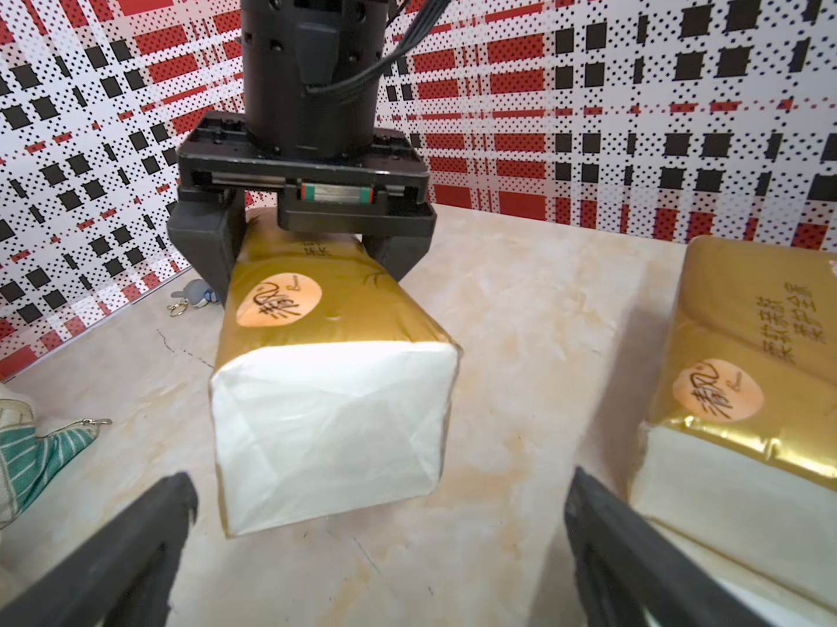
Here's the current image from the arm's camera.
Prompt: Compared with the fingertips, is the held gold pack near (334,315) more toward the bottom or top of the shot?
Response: Top

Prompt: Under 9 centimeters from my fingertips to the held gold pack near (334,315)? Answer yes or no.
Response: Yes

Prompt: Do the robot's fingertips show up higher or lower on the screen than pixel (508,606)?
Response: Higher

